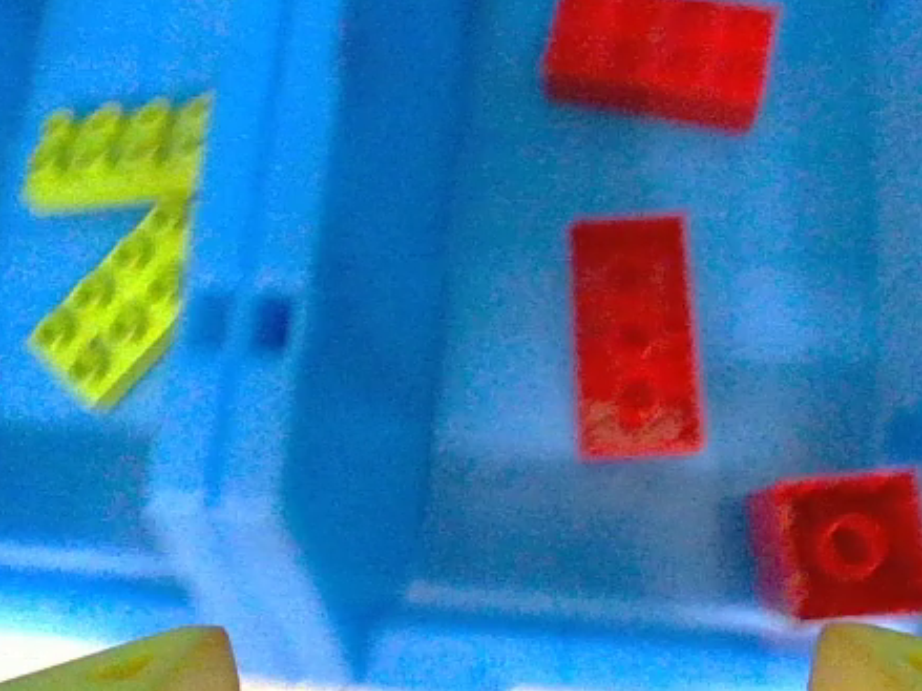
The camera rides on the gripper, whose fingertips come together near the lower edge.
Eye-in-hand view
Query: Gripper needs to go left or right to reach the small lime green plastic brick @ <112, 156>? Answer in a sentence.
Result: The side of the gripper that the small lime green plastic brick @ <112, 156> is on is the left.
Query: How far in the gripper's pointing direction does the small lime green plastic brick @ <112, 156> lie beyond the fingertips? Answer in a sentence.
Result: The approach-axis offset between the TCP and the small lime green plastic brick @ <112, 156> is 7.3 inches.
